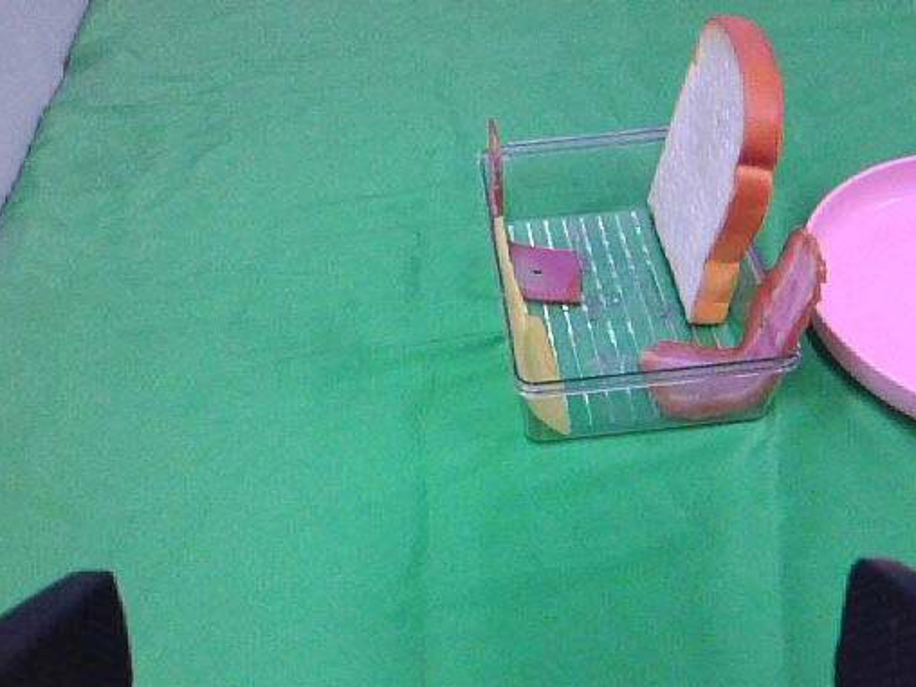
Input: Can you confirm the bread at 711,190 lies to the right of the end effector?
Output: yes
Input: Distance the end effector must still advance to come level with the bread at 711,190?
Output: 35.1 cm
